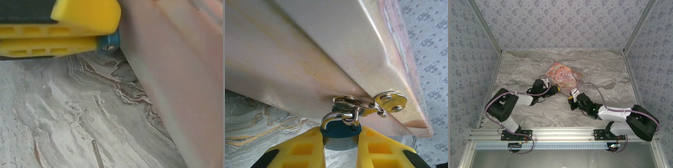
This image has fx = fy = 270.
### Estimate depth: point (169, 161). Measure in metres.
Around 0.168 m

### Can you tell how far point (132, 41) is from the camera, in metres?
Around 0.164 m

### Do you think point (56, 30) or point (28, 70) is closer to the camera?
Point (56, 30)

